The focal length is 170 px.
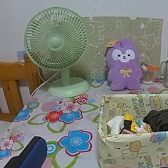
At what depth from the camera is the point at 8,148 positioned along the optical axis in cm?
38.8

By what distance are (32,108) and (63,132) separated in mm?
191

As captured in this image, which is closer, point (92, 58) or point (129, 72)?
point (129, 72)

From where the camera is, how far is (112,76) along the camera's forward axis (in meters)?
0.653

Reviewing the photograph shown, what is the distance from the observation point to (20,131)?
0.451m

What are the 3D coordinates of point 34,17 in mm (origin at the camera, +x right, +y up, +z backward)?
(-161, 205, -501)

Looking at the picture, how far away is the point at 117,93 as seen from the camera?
63.9cm

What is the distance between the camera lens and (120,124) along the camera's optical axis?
347 mm

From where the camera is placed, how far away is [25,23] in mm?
728

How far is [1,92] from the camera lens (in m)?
0.856

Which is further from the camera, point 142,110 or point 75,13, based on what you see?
point 75,13

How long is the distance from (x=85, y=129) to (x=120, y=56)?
34.4 cm

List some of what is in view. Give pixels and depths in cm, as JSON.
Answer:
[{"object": "green desk fan", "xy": [57, 56], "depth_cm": 54.4}, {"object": "purple plush toy", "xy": [123, 68], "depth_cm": 63.9}, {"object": "pale yellow fabric box", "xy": [143, 152], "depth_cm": 26.5}]

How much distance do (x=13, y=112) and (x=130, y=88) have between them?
2.059 ft

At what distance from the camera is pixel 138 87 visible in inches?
25.47

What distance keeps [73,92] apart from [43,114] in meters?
0.160

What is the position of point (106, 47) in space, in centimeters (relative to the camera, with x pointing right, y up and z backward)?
(9.7, 16.1, -73.9)

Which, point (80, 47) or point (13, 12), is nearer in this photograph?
point (80, 47)
